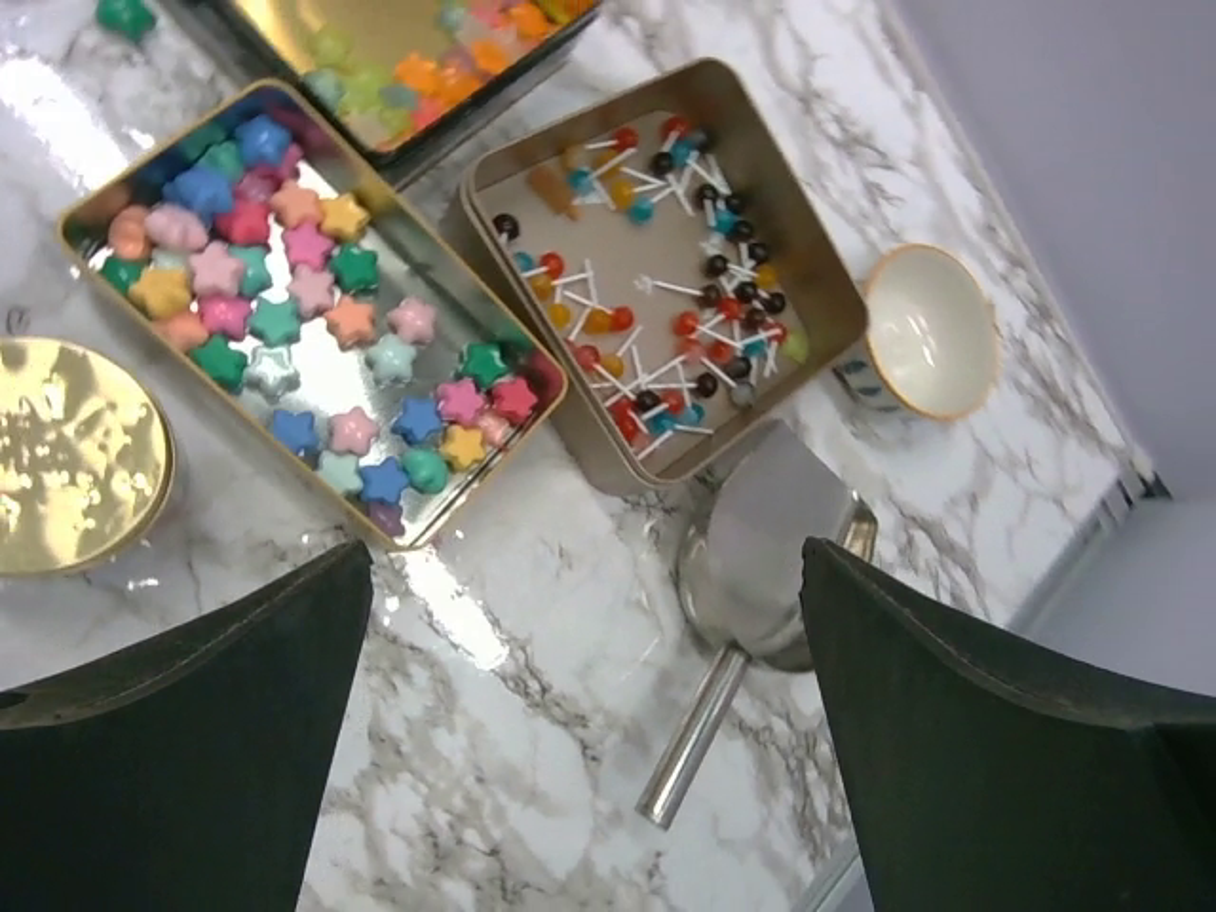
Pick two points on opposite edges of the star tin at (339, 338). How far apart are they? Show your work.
Actual size: about 20.1 cm
Endpoints: (156, 149), (481, 485)
Apparent size = sqrt((481 - 156)^2 + (485 - 149)^2) = 467 px
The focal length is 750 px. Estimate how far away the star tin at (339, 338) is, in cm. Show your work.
Depth = focal length * actual size / apparent size = 750 * 20.1 / 467 = 32.3 cm
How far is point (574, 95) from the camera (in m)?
0.437
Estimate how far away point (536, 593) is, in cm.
39.2
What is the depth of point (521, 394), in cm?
38.4
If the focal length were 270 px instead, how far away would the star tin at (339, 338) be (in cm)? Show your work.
Depth = focal length * actual size / apparent size = 270 * 20.1 / 467 = 11.6 cm
